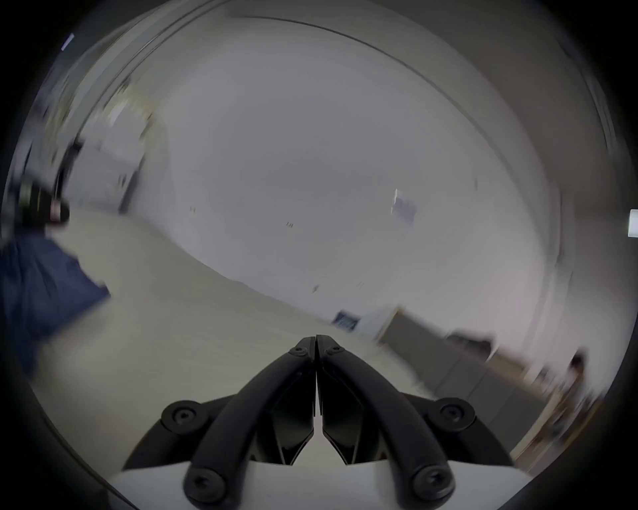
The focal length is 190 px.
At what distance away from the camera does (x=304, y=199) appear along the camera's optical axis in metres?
1.164

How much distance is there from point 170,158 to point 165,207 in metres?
0.366

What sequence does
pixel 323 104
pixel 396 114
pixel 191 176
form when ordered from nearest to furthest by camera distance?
pixel 191 176
pixel 323 104
pixel 396 114

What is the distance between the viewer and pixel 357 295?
1.287 m

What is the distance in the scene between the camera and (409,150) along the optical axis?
129.1 centimetres

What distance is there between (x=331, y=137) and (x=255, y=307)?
1188 mm

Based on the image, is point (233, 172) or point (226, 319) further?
point (233, 172)

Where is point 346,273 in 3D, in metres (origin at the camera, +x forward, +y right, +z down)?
(1.256, 0.182, 0.118)

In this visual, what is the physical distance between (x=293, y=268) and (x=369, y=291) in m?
0.566

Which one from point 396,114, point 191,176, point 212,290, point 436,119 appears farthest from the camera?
point 436,119

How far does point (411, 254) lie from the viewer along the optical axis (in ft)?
4.452

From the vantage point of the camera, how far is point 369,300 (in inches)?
51.53

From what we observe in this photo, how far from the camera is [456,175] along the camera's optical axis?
1.414 metres

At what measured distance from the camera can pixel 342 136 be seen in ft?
3.853

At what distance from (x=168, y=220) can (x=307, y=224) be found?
949 mm

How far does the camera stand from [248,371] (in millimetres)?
423

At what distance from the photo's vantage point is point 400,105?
4.095 ft

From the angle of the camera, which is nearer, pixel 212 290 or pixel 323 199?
pixel 212 290

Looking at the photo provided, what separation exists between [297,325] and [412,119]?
1.904 metres

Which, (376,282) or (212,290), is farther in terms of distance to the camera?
(376,282)

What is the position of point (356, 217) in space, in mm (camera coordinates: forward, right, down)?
(1243, 250, -254)

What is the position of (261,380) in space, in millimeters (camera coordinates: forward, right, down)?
(62, -23, 49)

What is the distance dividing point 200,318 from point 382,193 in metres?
1.303
